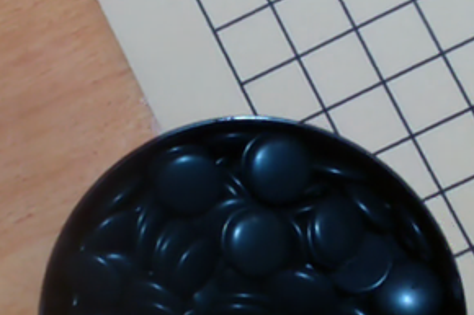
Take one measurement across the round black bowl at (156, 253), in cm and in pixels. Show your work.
True size ≈ 12.2 cm
Opposite edges: (41, 295), (432, 218)
Apparent size = √((432 - 41)² + (295 - 218)²) = 399 px
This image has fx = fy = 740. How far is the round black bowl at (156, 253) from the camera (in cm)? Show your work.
Depth = focal length × true size / apparent size = 740 × 12.2 / 399 = 22.6 cm
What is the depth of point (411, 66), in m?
0.27
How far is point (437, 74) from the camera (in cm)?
27.3
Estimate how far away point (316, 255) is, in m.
0.23
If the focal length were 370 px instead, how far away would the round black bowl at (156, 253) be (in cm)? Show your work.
Depth = focal length × true size / apparent size = 370 × 12.2 / 399 = 11.3 cm
